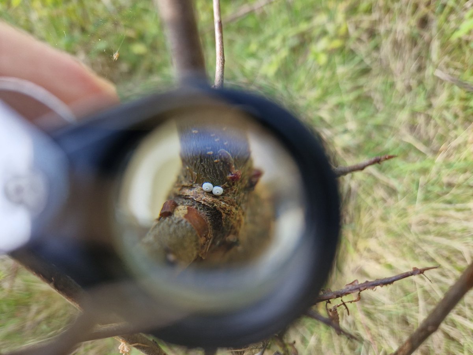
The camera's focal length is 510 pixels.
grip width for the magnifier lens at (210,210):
2 centimetres.
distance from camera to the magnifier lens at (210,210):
5 centimetres.
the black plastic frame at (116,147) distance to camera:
5 centimetres.
